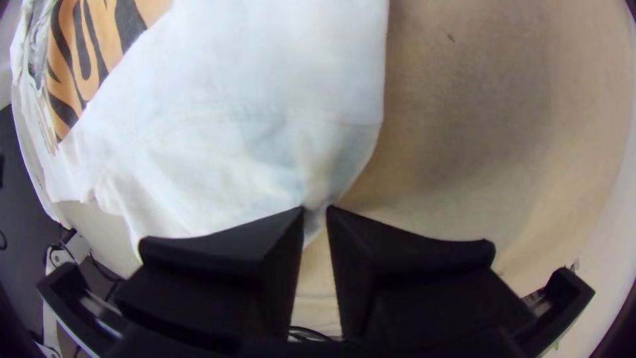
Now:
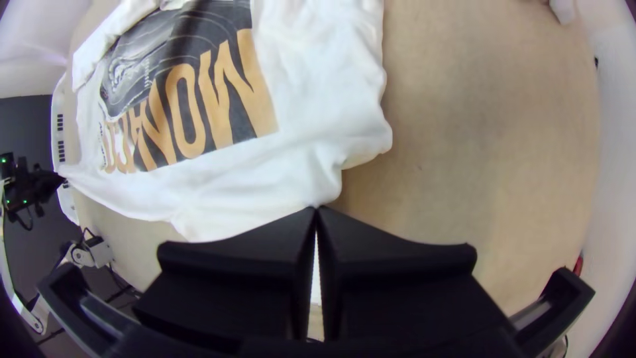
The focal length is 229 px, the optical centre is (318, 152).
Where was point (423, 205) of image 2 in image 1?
[464, 112]
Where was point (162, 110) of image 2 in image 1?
[60, 54]
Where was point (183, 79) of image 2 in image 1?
[78, 3]
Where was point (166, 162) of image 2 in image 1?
[76, 117]
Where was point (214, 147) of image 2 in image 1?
[106, 71]
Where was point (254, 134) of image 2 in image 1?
[144, 26]
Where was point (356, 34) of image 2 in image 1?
out of view
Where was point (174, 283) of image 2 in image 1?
on the gripper
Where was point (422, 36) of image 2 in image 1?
out of view
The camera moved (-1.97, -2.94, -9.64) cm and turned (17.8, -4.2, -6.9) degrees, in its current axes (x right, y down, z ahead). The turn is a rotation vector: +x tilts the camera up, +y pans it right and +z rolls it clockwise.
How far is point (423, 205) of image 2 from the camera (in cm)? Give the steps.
Same point in image 1: (464, 112)
Lens distortion: too large to triangulate
Depth by eye: about 17.4 cm
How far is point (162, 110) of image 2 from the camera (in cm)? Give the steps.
Same point in image 1: (60, 54)
Lens distortion: too large to triangulate
Depth by eye: about 21.6 cm
